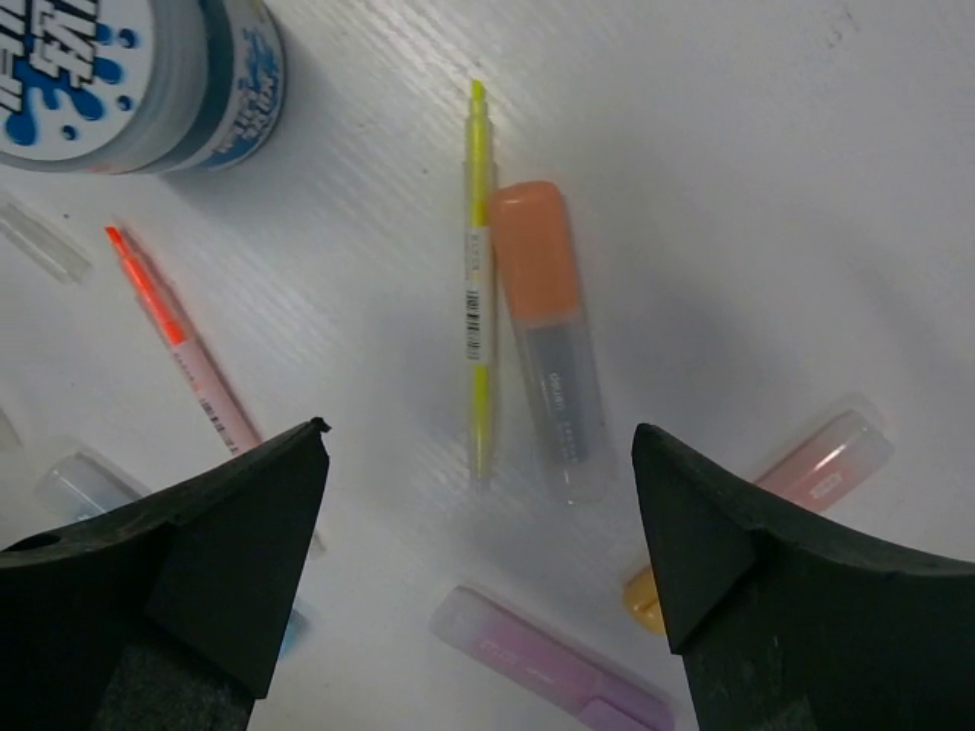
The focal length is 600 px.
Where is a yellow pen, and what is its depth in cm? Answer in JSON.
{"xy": [480, 305], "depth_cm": 21.2}
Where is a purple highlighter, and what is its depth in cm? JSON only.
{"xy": [564, 670], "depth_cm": 25.3}
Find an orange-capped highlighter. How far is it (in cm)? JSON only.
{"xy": [546, 335], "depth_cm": 20.2}
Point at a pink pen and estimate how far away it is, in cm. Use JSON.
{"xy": [191, 358], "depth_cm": 21.7}
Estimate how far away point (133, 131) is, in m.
0.13
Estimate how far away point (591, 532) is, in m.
0.24
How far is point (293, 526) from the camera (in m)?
0.13
